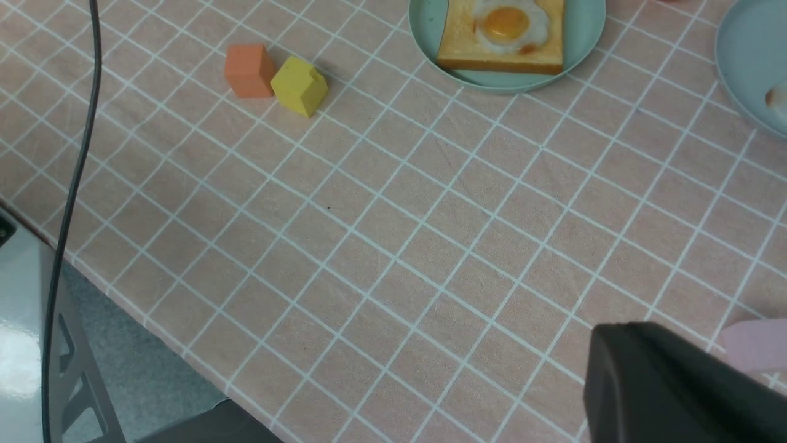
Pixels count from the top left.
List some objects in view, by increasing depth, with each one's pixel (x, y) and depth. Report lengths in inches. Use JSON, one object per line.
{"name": "pink block", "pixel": [760, 346], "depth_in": 15.3}
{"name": "yellow block", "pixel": [298, 85], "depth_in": 20.1}
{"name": "light blue plate", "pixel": [751, 39], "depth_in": 20.4}
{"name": "orange block", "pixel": [249, 69], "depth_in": 20.5}
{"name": "bread slice", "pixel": [459, 48], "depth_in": 20.6}
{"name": "green plate", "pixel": [585, 20], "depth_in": 21.1}

